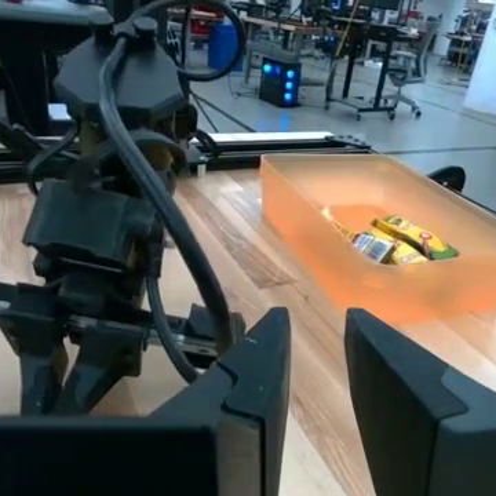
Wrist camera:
Query: What about the orange tray located at [482, 277], within 20 centimeters of the jaw tips?
1) Yes
2) No
Result: 2) No
